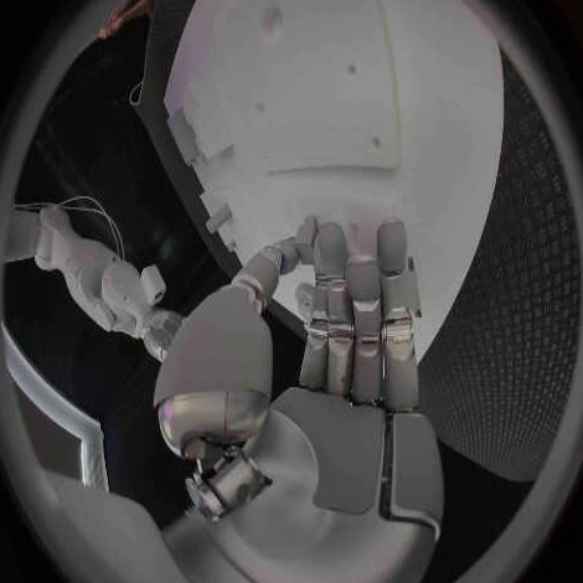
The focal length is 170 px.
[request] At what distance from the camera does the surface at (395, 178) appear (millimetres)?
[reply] 75 mm.
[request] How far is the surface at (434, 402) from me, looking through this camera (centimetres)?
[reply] 15.0 cm.
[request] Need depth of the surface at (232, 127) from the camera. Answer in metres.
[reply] 0.127 m.
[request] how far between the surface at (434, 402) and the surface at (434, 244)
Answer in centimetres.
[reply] 17.9 cm.
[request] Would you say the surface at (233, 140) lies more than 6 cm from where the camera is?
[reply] Yes.
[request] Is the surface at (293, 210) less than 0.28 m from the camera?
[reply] Yes.
